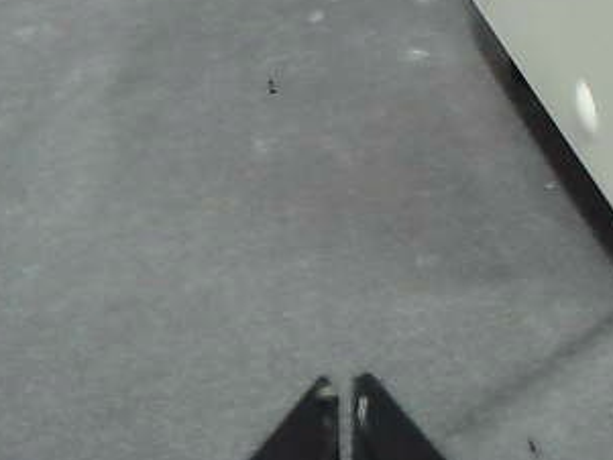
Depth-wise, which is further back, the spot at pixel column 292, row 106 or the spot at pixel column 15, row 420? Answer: Probably the spot at pixel column 292, row 106.
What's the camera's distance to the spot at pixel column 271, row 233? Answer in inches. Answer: That's 14.2 inches.
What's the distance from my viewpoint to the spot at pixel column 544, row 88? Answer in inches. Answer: Around 13.3 inches.
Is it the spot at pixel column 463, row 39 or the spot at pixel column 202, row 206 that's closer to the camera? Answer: The spot at pixel column 202, row 206 is nearer the lens.
